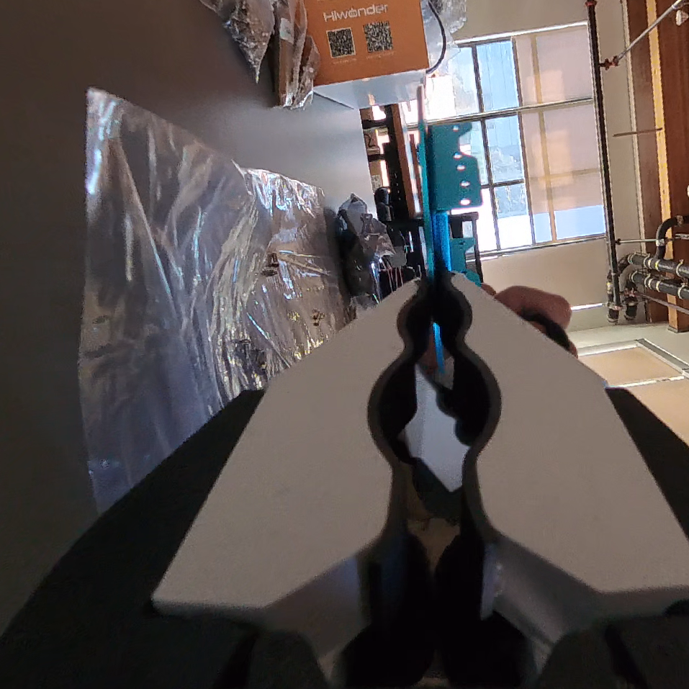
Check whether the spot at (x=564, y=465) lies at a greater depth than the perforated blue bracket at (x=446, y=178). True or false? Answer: False
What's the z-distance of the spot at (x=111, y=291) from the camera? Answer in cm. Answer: 12.9 cm
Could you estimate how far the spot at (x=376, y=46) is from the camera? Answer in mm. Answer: 377 mm
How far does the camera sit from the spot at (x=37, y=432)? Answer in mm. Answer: 118 mm
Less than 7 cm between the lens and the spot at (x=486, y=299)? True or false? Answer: False
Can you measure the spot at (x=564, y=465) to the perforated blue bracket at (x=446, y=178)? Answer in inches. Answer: 3.2 in
